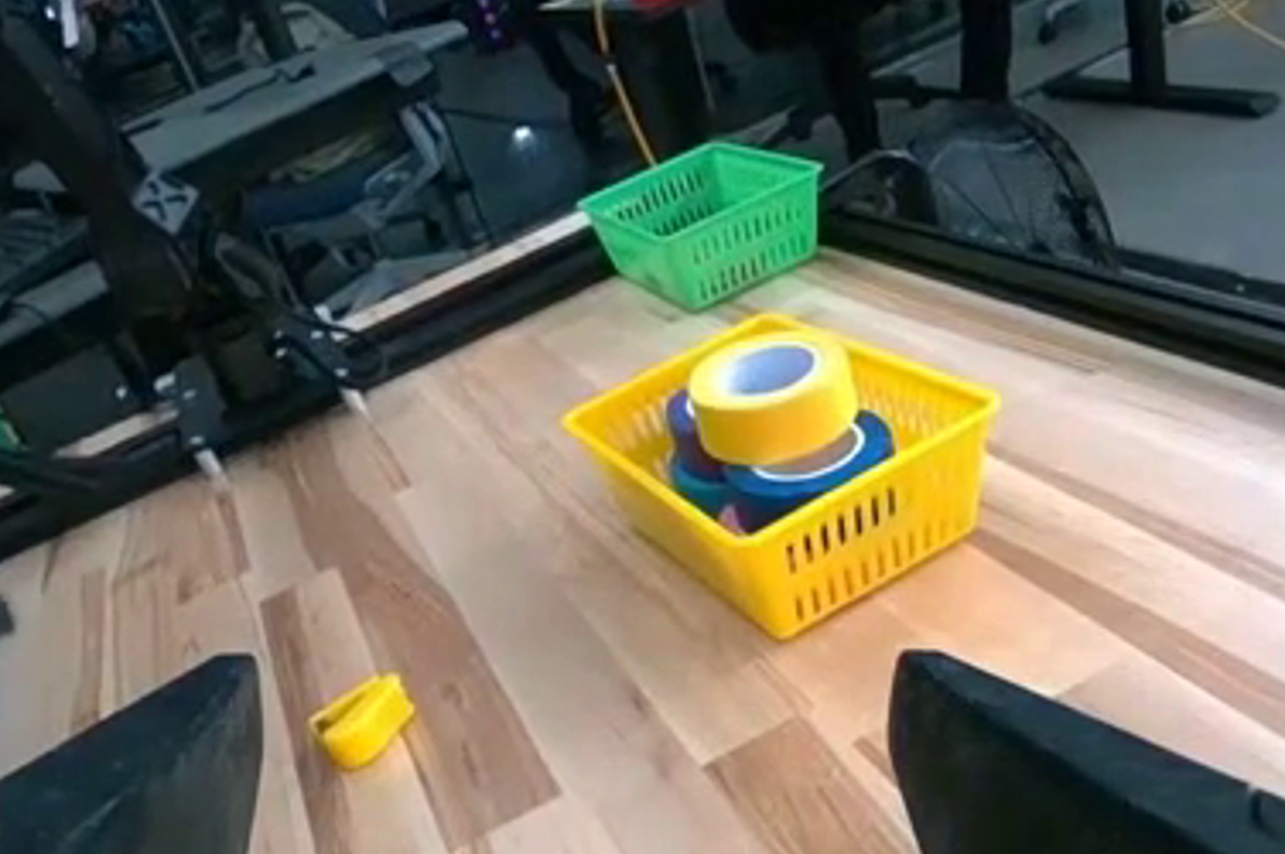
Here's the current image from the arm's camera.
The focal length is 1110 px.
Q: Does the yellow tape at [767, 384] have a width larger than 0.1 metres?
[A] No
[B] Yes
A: [A] No
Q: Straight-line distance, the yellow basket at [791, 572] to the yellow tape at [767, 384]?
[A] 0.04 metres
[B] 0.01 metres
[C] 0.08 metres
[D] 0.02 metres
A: [C] 0.08 metres
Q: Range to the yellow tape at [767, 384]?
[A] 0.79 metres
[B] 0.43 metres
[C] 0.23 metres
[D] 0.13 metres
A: [B] 0.43 metres
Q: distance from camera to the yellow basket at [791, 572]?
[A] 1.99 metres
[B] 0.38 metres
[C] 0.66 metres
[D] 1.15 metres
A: [B] 0.38 metres
